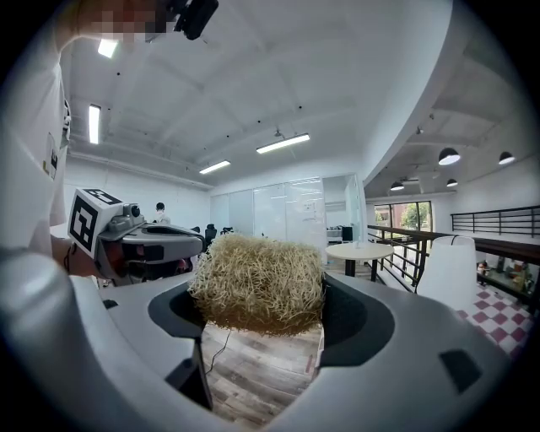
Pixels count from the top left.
Operator: distance camera point (310, 132)
[m]
Robot: 3.04 m
Operator: Depth of point (313, 235) from the viewer? [m]
Robot: 3.36 m
Operator: Would you say point (191, 107) lies more than 1 m from where the camera is?
Robot: yes
Operator: Distance from point (191, 107) to point (174, 209)? [m]
Robot: 3.30 m
Operator: State how much farther from the camera point (219, 159) is than point (293, 239). [m]
Robot: 0.68 m
Operator: Estimate how far point (310, 132) lies from point (219, 159) in the physical scene. [m]
Robot: 3.15 m
Operator: How far away from the viewer does point (174, 209) sit? [m]
Robot: 3.93 m
